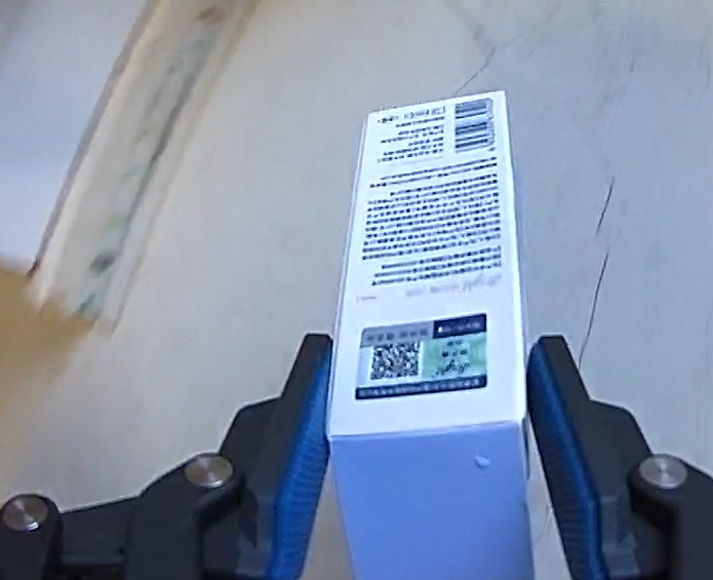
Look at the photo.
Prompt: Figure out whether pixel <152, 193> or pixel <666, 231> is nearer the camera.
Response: pixel <666, 231>

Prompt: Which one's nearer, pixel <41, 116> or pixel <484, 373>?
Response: pixel <484, 373>

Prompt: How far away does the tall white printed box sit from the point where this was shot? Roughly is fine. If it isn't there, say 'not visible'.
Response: approx. 12 centimeters

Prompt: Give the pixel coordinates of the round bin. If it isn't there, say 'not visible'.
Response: not visible

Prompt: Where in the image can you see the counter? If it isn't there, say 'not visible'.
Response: <688, 99>

